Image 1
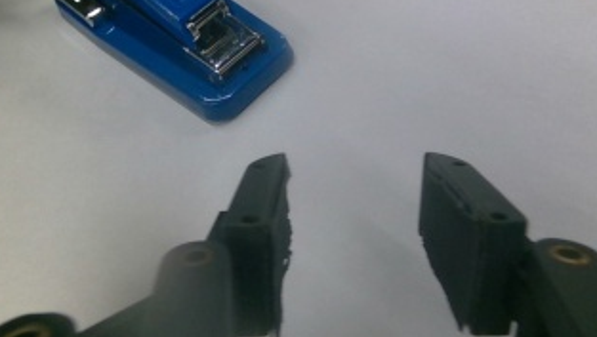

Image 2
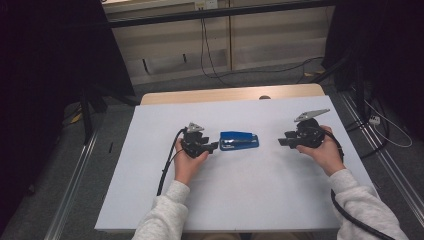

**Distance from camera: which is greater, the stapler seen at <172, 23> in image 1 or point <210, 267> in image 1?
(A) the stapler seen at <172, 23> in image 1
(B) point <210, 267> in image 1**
A

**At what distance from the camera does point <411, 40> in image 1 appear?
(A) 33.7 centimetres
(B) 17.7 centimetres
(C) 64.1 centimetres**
B

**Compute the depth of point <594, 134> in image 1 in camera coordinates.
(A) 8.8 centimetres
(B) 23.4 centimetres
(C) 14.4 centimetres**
C

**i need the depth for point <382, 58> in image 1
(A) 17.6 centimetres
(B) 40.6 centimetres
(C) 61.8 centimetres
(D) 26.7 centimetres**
A

